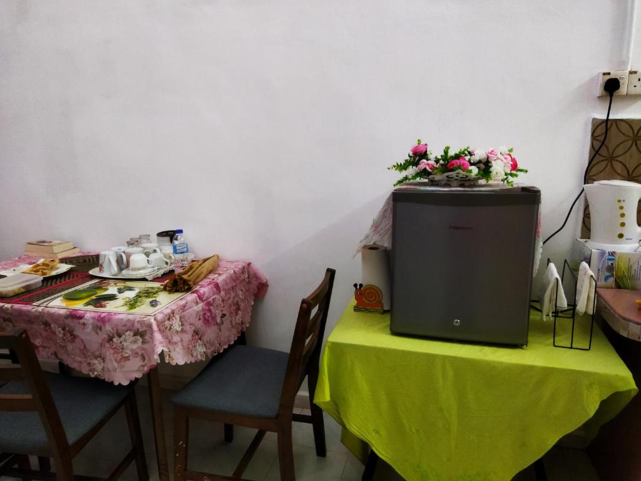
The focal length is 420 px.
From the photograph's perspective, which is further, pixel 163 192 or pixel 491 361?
pixel 163 192

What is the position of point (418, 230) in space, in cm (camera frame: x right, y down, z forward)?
(28, -3, 121)

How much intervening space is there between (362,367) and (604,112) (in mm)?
1266

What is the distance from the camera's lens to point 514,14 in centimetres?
153

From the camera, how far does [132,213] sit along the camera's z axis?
2.09 m

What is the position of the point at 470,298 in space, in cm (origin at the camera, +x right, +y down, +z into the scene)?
(44, 17, 122)

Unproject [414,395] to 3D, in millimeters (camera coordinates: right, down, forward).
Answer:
(276, 454, 1229)

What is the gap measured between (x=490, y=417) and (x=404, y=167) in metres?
0.79

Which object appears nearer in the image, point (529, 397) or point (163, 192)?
point (529, 397)

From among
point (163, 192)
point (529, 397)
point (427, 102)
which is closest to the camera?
point (529, 397)

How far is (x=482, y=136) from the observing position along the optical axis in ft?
5.36

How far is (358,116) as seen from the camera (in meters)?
1.74

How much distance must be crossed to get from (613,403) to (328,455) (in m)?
1.06

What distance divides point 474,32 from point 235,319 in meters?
1.47

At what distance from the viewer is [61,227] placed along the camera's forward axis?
86.6 inches

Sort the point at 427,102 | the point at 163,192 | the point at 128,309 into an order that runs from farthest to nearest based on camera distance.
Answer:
the point at 163,192 > the point at 427,102 > the point at 128,309

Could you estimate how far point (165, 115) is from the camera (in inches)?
76.4

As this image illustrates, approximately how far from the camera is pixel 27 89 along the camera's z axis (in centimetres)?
208

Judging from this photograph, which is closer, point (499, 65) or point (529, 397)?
point (529, 397)

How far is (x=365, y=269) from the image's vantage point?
149cm

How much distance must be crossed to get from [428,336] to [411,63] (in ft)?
3.47

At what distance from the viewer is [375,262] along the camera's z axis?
4.83 ft

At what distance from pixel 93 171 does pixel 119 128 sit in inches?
10.7
